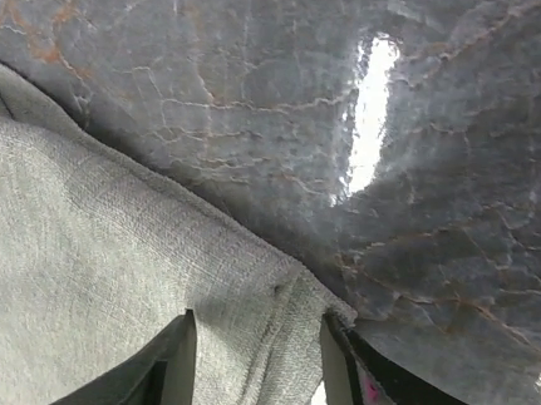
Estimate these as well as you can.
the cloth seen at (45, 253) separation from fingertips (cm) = 9.7
